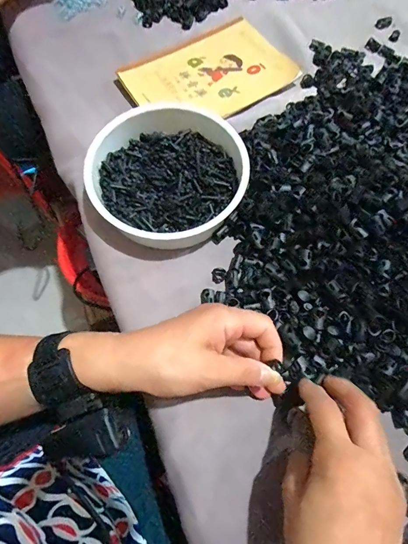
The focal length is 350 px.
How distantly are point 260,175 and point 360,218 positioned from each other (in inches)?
4.22

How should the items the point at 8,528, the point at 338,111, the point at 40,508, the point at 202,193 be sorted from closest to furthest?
the point at 8,528, the point at 40,508, the point at 202,193, the point at 338,111

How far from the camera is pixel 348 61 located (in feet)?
1.576

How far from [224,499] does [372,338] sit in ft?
0.606

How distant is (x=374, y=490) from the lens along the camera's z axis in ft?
0.681

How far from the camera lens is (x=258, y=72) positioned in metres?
0.465

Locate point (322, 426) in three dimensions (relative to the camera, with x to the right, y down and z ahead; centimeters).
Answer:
(8.1, 10.6, 23.8)

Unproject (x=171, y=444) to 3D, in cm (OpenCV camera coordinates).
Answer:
(-2.9, 15.1, 30.3)

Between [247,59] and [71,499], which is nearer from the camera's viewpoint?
[71,499]

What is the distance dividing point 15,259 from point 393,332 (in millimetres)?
997

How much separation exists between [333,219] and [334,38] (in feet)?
1.139

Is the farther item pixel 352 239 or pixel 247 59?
pixel 247 59

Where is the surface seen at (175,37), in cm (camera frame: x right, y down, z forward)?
(-4.1, -33.9, 50.1)

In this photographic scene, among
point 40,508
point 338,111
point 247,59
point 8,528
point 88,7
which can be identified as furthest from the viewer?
point 88,7

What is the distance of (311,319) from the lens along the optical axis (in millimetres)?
315

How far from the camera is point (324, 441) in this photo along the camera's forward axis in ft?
0.751

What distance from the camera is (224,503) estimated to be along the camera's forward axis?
0.290 metres

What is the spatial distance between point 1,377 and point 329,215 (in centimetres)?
30.7

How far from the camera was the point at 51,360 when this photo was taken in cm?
25.3

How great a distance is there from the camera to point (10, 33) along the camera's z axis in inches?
20.14

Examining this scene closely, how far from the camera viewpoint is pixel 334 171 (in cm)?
33.2

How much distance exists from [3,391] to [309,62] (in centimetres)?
53.3

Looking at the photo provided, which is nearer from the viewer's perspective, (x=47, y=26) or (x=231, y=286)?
(x=231, y=286)
